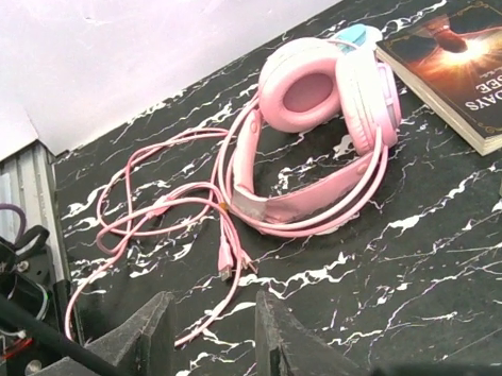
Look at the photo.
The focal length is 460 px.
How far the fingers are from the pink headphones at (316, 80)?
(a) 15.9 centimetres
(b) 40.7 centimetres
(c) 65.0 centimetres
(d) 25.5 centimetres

b

